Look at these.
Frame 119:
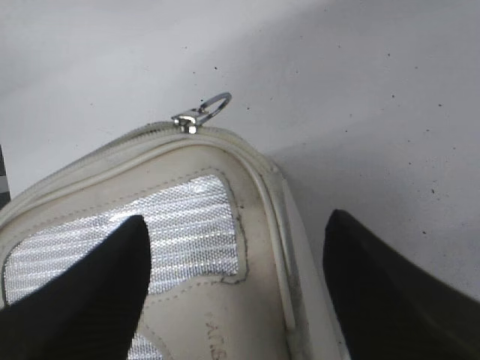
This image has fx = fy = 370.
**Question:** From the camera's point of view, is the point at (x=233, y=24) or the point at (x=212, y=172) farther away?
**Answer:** the point at (x=233, y=24)

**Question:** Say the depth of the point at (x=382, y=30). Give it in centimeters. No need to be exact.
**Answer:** 26 cm

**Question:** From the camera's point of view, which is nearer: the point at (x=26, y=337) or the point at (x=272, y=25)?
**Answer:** the point at (x=26, y=337)

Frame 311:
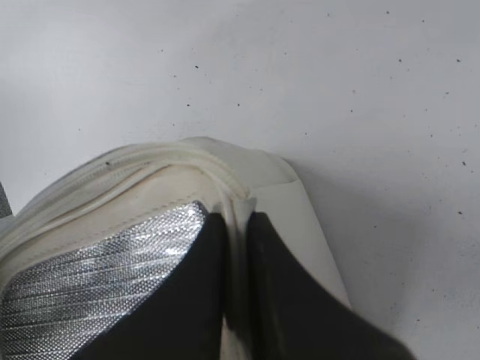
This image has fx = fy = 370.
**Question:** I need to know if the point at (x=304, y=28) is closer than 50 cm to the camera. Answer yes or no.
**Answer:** yes

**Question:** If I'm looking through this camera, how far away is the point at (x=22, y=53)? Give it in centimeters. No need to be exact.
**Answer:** 32 cm

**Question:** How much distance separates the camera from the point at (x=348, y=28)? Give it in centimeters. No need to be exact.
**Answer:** 23 cm

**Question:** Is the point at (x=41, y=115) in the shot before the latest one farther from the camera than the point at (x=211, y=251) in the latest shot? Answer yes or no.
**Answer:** yes

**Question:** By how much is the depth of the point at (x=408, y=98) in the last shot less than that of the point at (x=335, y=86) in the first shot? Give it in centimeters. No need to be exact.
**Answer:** 5 cm

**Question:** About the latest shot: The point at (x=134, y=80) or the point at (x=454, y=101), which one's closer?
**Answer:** the point at (x=454, y=101)

